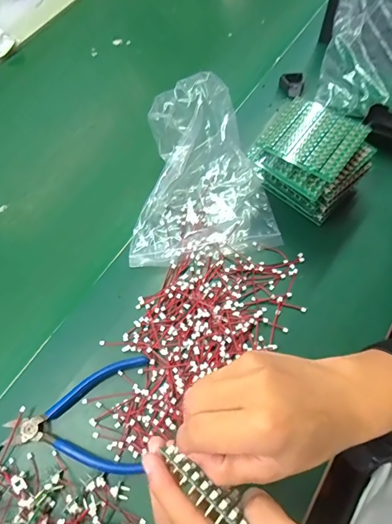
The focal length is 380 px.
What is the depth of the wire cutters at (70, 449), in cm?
35.5
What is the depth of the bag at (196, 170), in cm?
44.3
